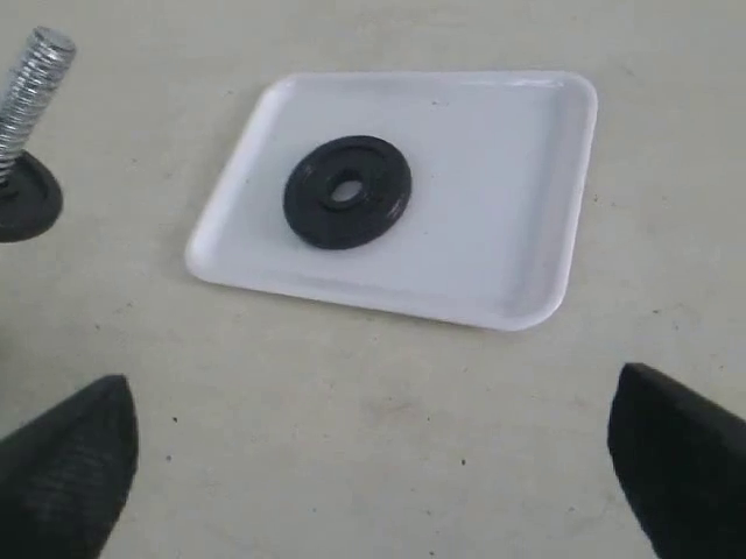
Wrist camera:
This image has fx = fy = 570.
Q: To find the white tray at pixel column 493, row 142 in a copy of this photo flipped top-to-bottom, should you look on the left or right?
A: right
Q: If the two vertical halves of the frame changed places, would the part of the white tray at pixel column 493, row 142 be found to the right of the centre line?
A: no
